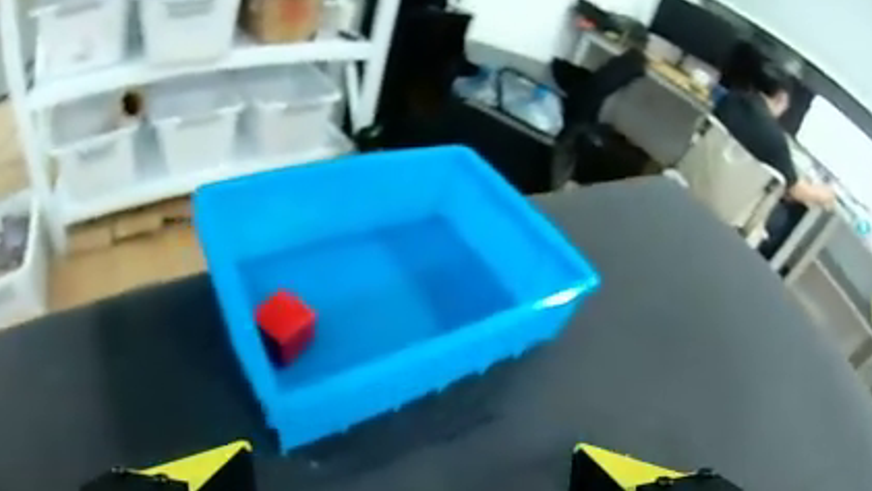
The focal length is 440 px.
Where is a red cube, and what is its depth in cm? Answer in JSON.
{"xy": [284, 326], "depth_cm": 24.6}
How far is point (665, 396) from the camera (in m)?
0.32
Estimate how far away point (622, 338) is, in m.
0.35
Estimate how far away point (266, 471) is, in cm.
21.6
